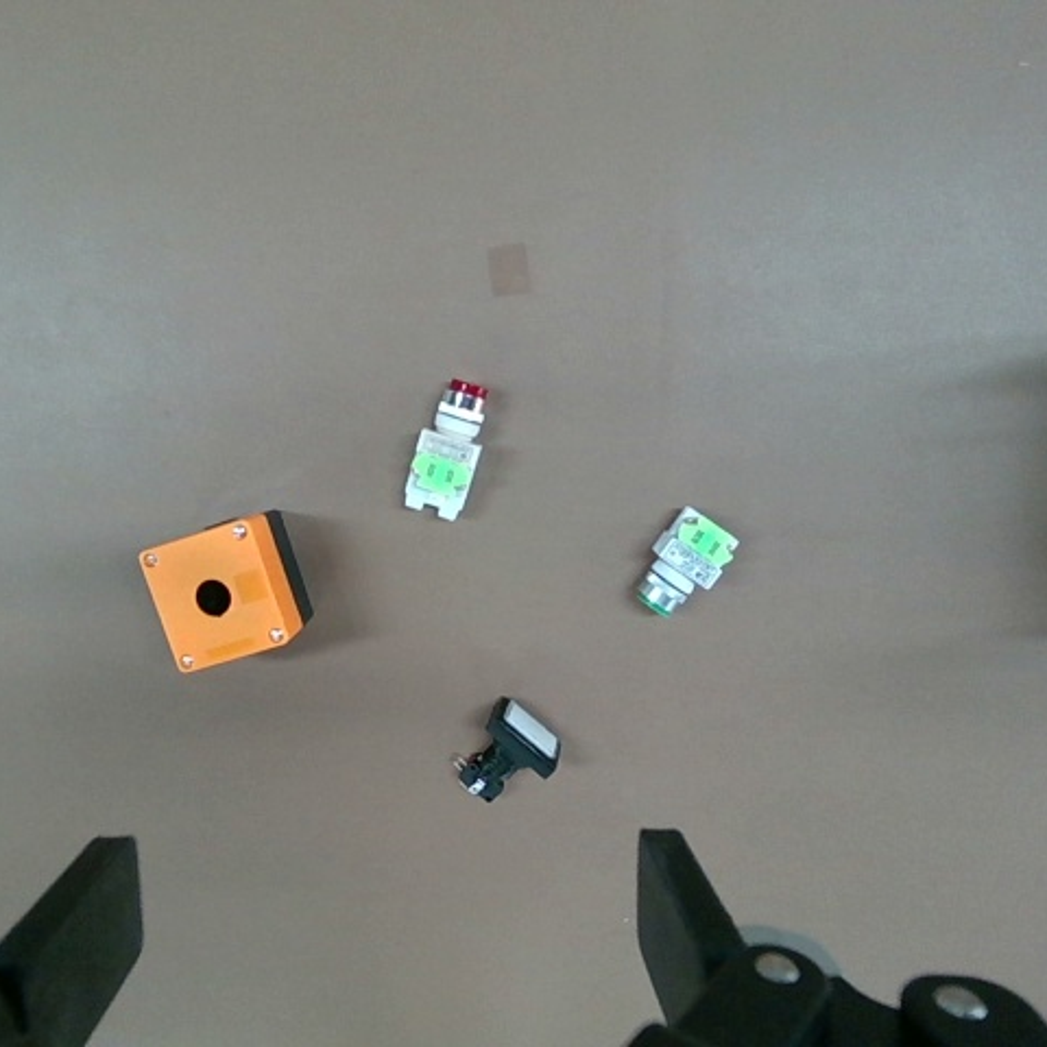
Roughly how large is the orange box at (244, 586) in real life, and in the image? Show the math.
Actual span: about 8.7 cm
Edges: (160, 615), (298, 568)
Span in the image = sqrt((298 - 160)^2 + (615 - 568)^2) = 146 px
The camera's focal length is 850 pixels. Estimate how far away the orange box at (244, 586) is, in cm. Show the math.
Depth = focal length * actual span / span in the image = 850 * 8.7 / 146 = 50.7 cm
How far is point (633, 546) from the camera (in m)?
0.530
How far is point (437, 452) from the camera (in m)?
0.507
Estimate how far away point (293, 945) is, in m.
0.591
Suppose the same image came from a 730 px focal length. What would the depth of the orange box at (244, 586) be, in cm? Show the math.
Depth = focal length * actual span / span in the image = 730 * 8.7 / 146 = 43.5 cm
